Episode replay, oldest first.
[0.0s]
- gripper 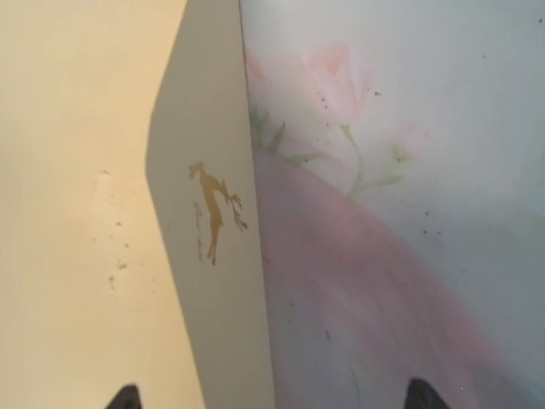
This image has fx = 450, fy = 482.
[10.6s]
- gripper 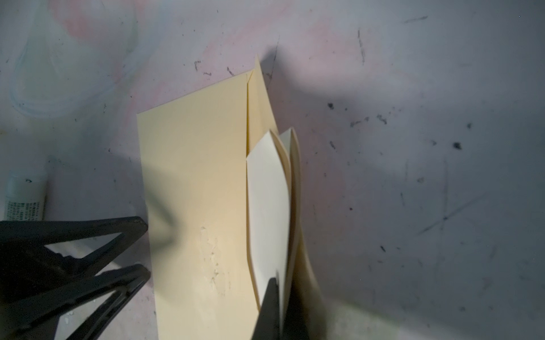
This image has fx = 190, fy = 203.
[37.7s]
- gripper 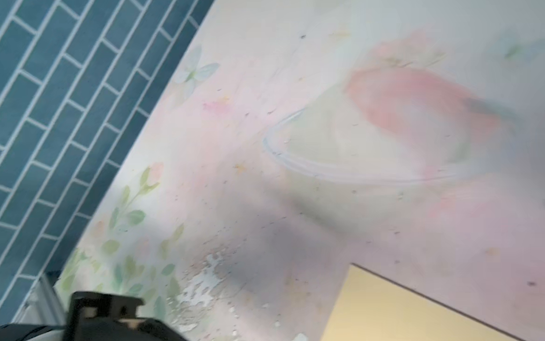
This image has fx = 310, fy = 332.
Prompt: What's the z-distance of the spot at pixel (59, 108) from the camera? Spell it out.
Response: Fifty-six centimetres

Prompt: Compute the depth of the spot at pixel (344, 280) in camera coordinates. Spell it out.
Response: Thirty-three centimetres

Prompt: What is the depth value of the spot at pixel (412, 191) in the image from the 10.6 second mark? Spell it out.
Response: Nine centimetres

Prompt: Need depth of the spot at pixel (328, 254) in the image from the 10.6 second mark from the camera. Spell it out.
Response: Eleven centimetres

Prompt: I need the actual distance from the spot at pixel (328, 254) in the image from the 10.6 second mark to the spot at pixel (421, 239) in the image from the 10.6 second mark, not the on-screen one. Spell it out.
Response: Four centimetres

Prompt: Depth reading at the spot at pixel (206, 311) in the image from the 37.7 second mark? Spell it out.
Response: Thirty-nine centimetres

